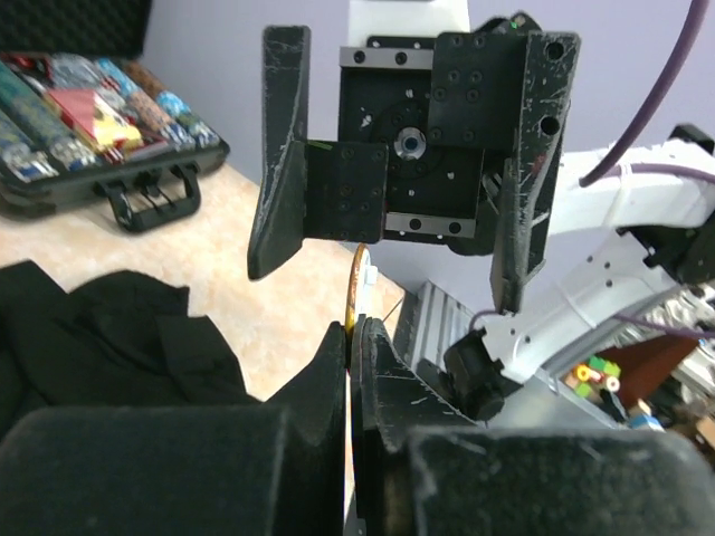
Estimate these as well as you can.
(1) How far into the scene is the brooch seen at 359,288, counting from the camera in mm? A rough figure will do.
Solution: Approx. 145 millimetres
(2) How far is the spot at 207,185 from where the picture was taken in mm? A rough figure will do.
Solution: Approx. 729 millimetres
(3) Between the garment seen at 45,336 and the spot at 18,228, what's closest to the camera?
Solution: The garment seen at 45,336
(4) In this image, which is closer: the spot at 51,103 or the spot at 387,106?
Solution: The spot at 387,106
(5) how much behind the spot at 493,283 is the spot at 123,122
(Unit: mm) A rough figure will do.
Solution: Approx. 416 millimetres
